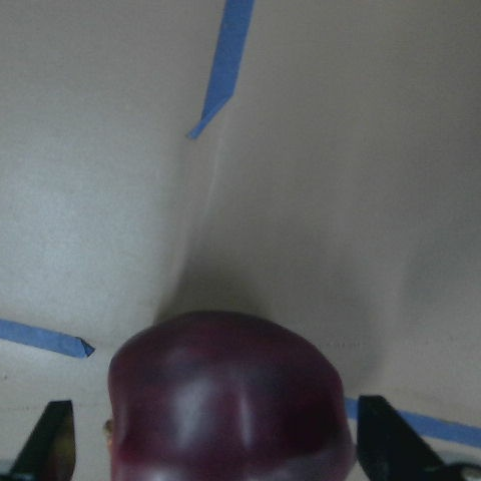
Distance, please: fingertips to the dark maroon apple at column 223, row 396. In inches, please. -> Looks like 0.8 inches.
